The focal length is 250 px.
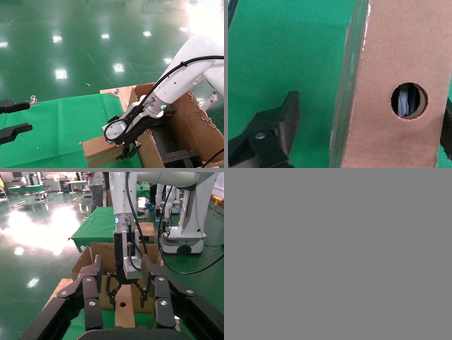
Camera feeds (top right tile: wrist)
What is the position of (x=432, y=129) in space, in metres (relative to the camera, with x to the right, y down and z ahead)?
(0.046, 0.023, 0.124)

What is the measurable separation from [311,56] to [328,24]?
0.05m

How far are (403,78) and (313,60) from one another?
0.23 m

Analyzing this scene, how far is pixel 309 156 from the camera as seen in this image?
343 millimetres

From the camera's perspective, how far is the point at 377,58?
0.400ft

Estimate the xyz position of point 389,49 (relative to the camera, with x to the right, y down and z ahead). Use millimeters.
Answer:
(24, -17, 122)

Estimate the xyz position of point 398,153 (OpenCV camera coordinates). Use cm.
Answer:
(2.9, 3.5, 12.3)

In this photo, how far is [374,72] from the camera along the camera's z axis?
0.12 metres

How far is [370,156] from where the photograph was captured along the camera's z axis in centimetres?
12.2

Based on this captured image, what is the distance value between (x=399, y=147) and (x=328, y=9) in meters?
0.26

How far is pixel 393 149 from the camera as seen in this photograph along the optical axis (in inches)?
4.83

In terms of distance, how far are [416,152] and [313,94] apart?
9.19 inches

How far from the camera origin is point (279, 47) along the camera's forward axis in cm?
34.8

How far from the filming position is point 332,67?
34.3 centimetres

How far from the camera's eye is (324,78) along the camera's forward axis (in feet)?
1.13

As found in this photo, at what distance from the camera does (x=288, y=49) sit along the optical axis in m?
0.35
